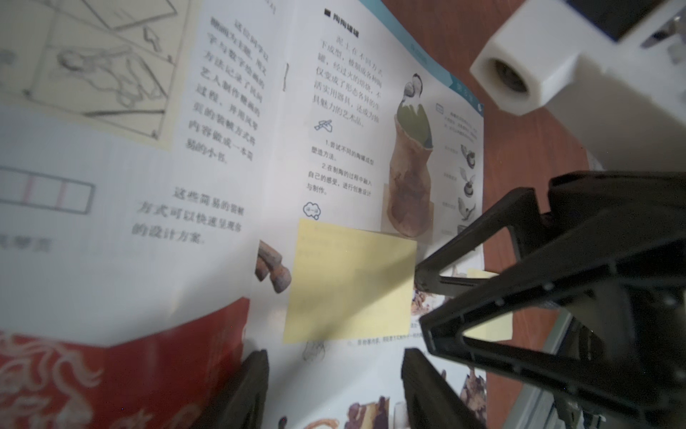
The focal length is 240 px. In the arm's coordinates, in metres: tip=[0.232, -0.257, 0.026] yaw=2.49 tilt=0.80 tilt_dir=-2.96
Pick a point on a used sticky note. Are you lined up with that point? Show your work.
Used sticky note: at (353, 278)
Spot straight below the gripper: (317, 337)
Offset right in the image ≈ 0.020 m
Offset up in the image ≈ 0.024 m
Image right, in the arm's axes = (cos(yaw), sin(yaw)) = (cos(2.49), sin(2.49)) = (-0.795, 0.606)
Image up, in the arm's axes = (-sin(yaw), cos(yaw)) = (-0.606, -0.795)
Move = offset right · image right + offset up · image up = 0.020 · (-0.795, 0.606) + 0.024 · (-0.606, -0.795) = (-0.030, -0.007) m
Goal = tip + move = (0.232, -0.257) + (-0.030, -0.007) = (0.202, -0.264) m
Length of the move = √((-0.030)² + (-0.007)²) = 0.031 m
Lined up (within 0.02 m)? 0.031 ≥ 0.02, so no
